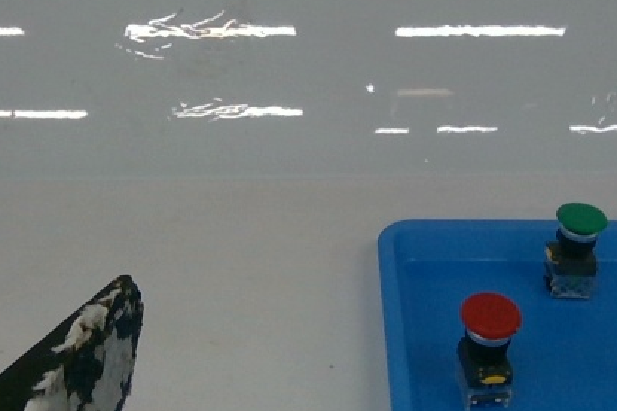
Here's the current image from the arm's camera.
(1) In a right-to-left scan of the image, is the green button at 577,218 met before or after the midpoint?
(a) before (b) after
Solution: a
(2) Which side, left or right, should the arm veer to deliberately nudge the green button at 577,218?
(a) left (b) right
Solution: b
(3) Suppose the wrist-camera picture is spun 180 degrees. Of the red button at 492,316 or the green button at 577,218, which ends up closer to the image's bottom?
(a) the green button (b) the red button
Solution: a
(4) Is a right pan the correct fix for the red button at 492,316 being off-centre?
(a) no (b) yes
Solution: b
